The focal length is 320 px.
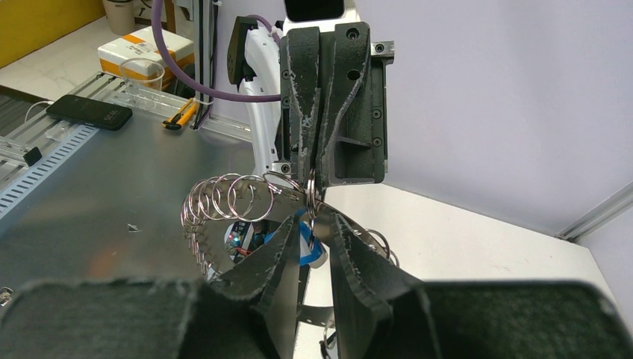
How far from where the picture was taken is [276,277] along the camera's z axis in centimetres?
7.9

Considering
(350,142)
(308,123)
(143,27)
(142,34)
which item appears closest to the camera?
(308,123)

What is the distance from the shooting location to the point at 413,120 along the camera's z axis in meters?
0.711

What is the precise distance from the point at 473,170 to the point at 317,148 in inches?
28.65

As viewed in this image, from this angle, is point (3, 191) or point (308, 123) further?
point (3, 191)

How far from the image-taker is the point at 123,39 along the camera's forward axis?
1.137 m

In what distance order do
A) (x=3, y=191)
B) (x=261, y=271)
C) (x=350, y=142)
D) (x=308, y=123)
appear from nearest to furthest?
1. (x=261, y=271)
2. (x=308, y=123)
3. (x=350, y=142)
4. (x=3, y=191)

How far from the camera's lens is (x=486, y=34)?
22.52 inches

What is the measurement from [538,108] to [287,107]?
0.642 metres

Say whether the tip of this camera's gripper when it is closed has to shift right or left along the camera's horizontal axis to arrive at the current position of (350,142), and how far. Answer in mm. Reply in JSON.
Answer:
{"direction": "right", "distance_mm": 22}

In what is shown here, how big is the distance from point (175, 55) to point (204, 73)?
599 millimetres

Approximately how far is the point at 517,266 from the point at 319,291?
1.539ft

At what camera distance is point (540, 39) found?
1.849 feet

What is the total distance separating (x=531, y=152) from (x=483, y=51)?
0.915ft

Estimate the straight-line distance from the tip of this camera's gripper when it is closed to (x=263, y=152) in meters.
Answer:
0.358

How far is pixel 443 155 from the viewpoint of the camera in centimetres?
75.9

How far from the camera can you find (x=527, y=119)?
66.6 cm

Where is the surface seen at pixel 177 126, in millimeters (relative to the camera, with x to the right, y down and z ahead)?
(-313, -126, 718)

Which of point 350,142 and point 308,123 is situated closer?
point 308,123

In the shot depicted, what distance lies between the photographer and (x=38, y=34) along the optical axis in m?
1.894

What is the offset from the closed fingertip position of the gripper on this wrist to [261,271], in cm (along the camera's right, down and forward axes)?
(-1.3, 0.5, -6.6)

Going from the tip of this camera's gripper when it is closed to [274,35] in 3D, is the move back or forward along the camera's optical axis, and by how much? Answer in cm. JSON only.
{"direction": "forward", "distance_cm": 26.9}

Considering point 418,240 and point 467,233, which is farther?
point 467,233

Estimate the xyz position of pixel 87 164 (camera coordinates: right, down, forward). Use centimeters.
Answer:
(-43.8, -3.3, 61.0)

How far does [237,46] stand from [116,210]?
35.5 cm

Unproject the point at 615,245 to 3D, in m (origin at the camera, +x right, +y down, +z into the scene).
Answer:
(0.701, 0.149, 0.751)

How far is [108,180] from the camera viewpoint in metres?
0.599
